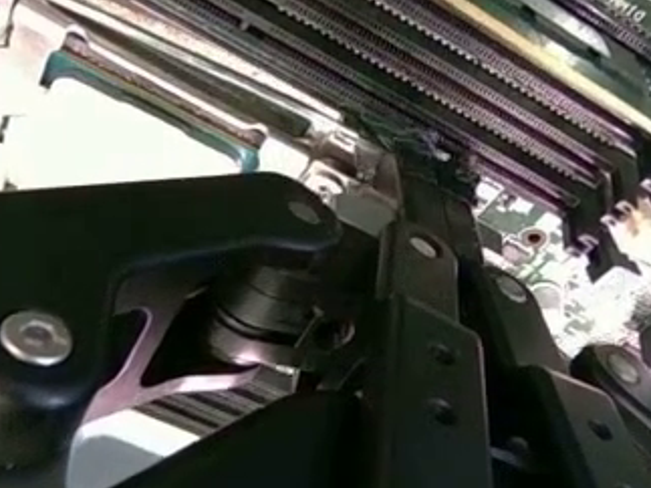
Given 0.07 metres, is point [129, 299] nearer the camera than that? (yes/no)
No.
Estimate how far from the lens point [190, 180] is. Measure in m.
0.107 metres.
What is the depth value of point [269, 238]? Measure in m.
0.105 metres.
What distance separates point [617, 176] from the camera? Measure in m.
0.143 metres.
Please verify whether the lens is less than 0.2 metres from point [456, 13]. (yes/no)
Yes.
